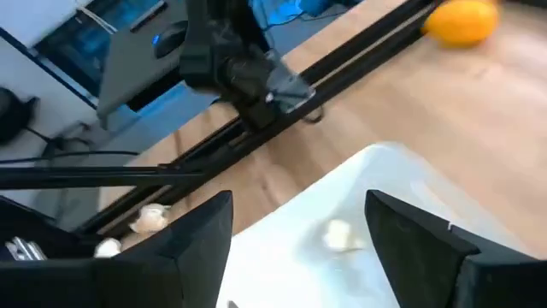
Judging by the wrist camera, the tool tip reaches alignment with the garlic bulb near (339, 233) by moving down.
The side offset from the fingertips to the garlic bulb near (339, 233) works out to 0.045 m right.
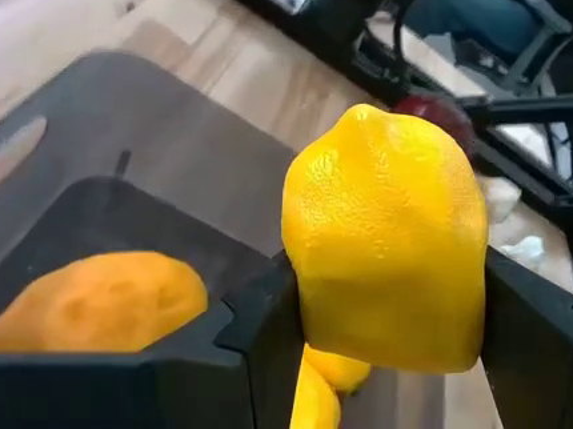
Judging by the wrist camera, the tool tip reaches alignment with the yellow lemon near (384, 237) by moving up.
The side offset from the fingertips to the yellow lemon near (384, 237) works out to 0.003 m left.
